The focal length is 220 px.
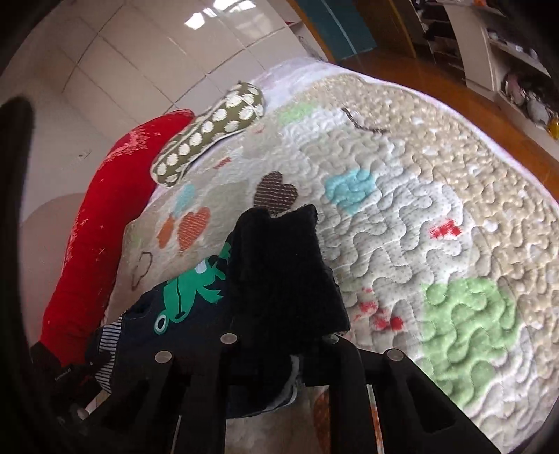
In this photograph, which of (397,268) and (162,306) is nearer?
(397,268)

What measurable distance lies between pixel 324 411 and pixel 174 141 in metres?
0.712

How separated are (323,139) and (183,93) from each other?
6.469 ft

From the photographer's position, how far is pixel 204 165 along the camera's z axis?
0.512 meters

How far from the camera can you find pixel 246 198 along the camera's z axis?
1.009ft

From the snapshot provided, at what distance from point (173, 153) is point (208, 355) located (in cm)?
61.8

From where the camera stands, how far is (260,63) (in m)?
1.419

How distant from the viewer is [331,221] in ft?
0.659

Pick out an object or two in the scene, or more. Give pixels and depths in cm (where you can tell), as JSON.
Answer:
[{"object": "pants", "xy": [287, 279]}, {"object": "red pillow", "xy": [98, 224], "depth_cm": 52.1}, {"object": "quilt", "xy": [437, 210], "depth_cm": 13.5}, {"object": "spotted cushion", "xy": [206, 136], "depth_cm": 50.2}]

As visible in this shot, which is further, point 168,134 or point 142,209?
point 168,134

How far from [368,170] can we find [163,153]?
60.8 centimetres

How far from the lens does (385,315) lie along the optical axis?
0.131m

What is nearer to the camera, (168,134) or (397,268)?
(397,268)

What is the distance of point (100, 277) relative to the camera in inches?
19.44

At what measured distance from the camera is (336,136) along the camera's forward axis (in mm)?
254

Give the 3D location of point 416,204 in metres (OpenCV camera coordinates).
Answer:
(0.116, -0.030, 0.148)

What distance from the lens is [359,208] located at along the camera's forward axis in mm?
186

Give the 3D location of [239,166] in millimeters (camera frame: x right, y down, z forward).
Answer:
(-65, -135, 367)
